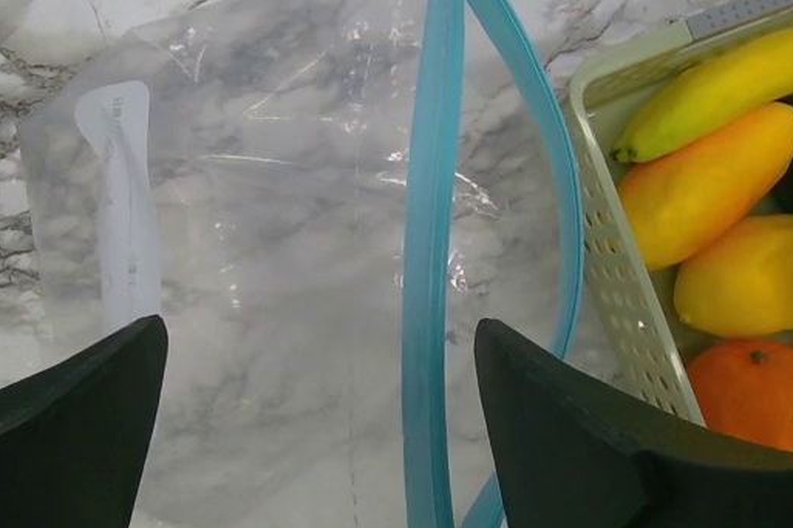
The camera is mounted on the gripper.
Would tapping the mango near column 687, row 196 from the right move it closer to the middle of the image?
yes
If the photo were read like a map with north at the top, which of the yellow banana or the mango would be further north?
the yellow banana
